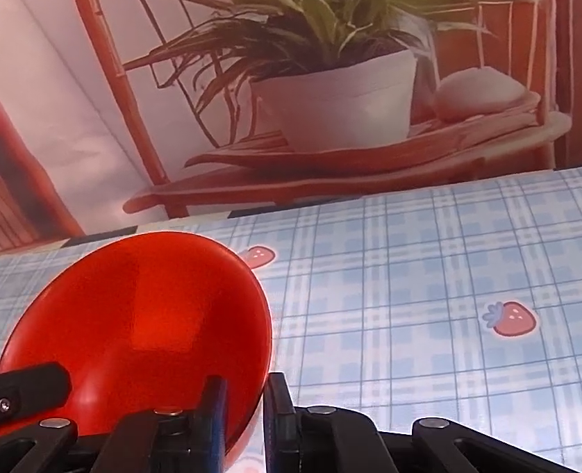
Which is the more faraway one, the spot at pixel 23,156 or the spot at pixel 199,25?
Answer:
The spot at pixel 23,156
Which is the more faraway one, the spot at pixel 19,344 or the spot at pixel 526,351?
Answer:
The spot at pixel 526,351
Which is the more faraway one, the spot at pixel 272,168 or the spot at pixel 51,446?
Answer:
The spot at pixel 272,168
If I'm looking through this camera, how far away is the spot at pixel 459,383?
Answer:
26.5cm
